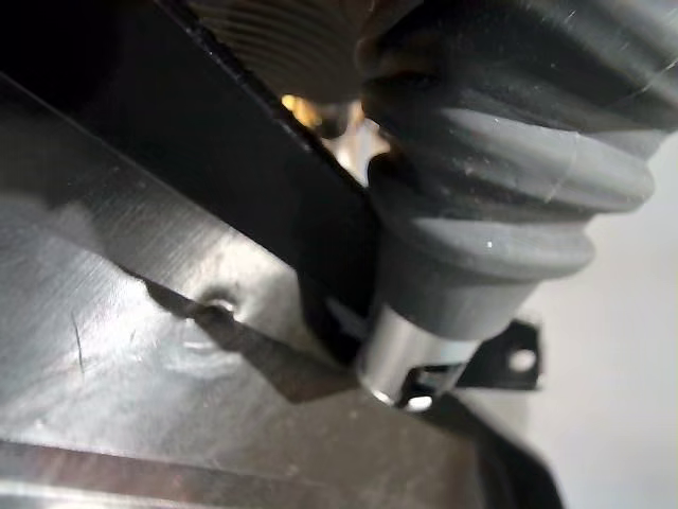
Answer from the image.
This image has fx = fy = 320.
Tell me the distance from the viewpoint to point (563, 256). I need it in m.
Around 0.061 meters.
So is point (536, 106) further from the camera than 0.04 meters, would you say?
Yes.
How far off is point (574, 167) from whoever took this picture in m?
Around 0.055 meters.
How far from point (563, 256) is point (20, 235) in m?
Around 0.131 meters.
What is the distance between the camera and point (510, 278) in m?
Around 0.062 meters.
